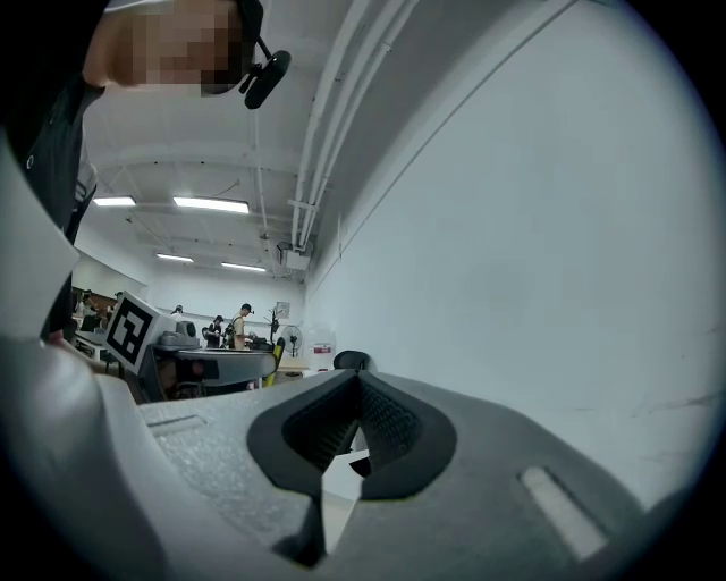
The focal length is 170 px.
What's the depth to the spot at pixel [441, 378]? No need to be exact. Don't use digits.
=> Fifty-two centimetres
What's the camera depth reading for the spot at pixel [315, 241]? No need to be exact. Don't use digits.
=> Four hundred five centimetres
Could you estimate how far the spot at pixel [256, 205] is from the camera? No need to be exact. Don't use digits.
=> Two hundred ninety-nine centimetres
